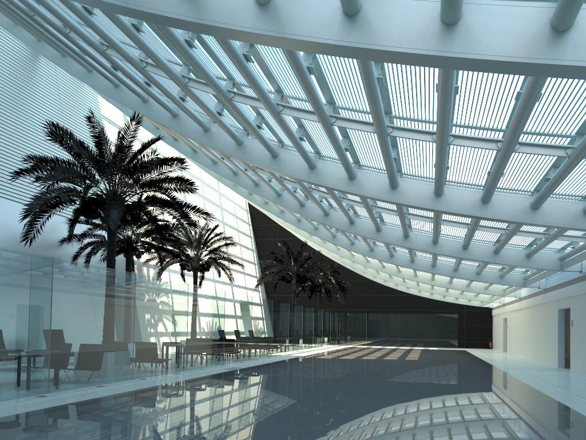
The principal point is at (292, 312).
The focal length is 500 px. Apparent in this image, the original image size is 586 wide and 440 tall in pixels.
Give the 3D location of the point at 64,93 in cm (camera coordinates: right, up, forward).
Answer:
(-1009, 969, 2201)

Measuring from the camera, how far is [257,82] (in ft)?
24.5

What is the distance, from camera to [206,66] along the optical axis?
7.81 m

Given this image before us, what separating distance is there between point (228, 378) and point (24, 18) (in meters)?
9.47

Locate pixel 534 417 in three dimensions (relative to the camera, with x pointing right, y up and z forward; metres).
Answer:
(3.95, -1.72, 8.16)

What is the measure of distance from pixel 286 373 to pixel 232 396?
5318 mm

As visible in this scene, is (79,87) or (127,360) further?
(79,87)

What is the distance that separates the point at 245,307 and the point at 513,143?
14.0m

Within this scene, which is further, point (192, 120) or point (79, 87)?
point (79, 87)

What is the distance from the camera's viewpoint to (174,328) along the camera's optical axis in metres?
14.4

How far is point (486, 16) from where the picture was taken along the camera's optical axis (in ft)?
15.0

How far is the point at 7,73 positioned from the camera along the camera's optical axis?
1885cm

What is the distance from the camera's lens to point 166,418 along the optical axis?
7514 millimetres

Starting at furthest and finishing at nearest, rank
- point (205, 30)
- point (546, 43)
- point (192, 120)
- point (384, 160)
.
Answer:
point (192, 120), point (384, 160), point (205, 30), point (546, 43)

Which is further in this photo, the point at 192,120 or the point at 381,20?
the point at 192,120

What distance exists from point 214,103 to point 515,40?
297 inches

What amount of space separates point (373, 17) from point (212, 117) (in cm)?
609

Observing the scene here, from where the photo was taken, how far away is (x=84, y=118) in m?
23.1

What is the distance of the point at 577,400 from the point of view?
1019 cm

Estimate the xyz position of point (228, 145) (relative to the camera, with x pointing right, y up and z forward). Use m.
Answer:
(-1.55, 3.99, 11.92)

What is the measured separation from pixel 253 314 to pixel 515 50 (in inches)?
668

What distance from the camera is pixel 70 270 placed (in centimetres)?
1021

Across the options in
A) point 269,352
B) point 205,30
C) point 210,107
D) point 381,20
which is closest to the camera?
point 381,20
